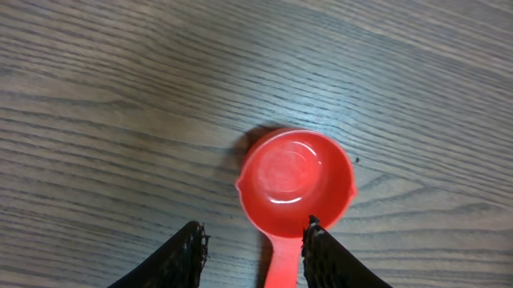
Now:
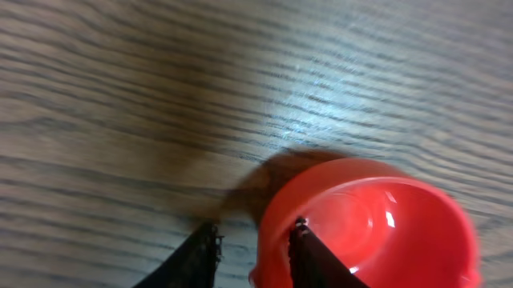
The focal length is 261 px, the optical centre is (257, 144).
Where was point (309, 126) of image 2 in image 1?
[273, 112]
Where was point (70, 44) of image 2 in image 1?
[138, 59]
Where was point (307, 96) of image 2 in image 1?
[272, 94]
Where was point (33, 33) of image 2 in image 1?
[118, 52]
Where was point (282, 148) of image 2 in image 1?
[257, 124]
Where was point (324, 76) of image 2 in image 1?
[282, 84]
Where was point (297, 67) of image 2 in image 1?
[267, 78]
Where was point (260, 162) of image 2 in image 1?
[243, 132]
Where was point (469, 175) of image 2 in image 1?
[368, 146]
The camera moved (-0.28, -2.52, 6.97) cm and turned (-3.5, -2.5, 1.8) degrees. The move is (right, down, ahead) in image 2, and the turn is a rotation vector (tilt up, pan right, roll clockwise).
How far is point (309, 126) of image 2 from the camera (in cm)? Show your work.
Match in image 1: (273, 112)
Lens distortion: small
Without the rotation = (273, 112) rotated by (3.5, 2.5, -1.8) degrees = (283, 95)
Shift in y = 95 − 126 = -31 px
Pixels from centre = 95 − 144 = -49 px
Depth = (focal length × move down − pixels from centre × move ahead) / shift = (261 × (-2.52) − (-49) × 6.97) / (-31) = (-657.72 − (-341.53)) / (-31) = -316.19 / (-31) = 10.2 cm
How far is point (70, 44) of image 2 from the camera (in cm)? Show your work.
Match in image 1: (138, 59)
Lens distortion: small
Without the rotation = (138, 59) rotated by (3.5, 2.5, -1.8) degrees = (146, 46)
Shift in x = 146 − 70 = 76 px
Pixels from centre = 146 − 257 = -111 px
Depth = (focal length × move right − pixels from centre × move ahead) / shift = (261 × (-0.28) − (-111) × 6.97) / 76 = (-73.08 − (-773.67)) / 76 = 700.59 / 76 = 9.2 cm
